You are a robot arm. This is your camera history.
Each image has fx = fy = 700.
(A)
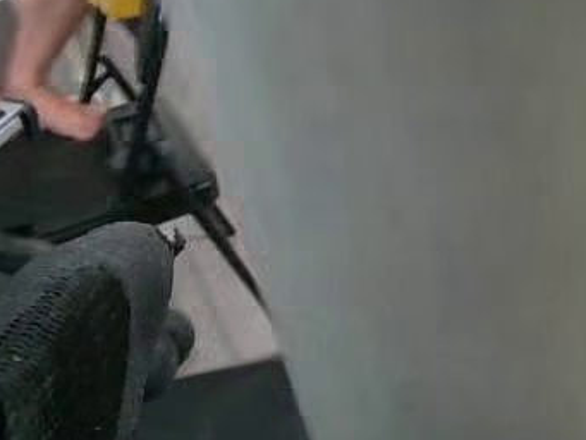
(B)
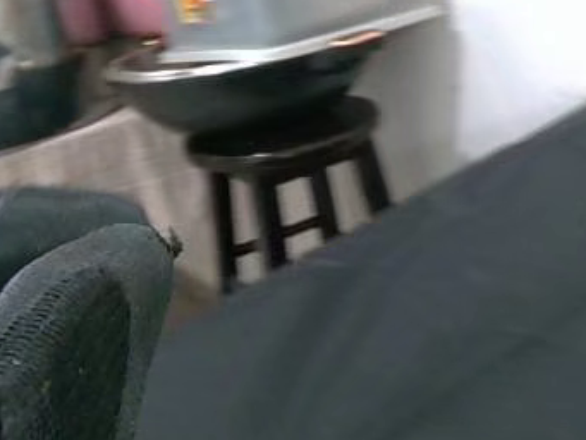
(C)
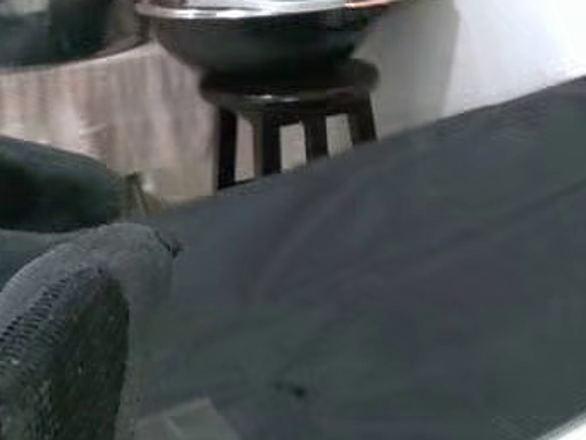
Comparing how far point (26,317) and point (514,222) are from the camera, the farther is point (514,222).
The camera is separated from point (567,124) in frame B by twenty-five inches.
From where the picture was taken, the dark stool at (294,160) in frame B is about thirty-three inches away.
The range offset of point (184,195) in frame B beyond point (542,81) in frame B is eleven inches.
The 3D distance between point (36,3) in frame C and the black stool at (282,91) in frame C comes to sixteen inches.
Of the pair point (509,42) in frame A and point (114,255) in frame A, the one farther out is point (114,255) in frame A.
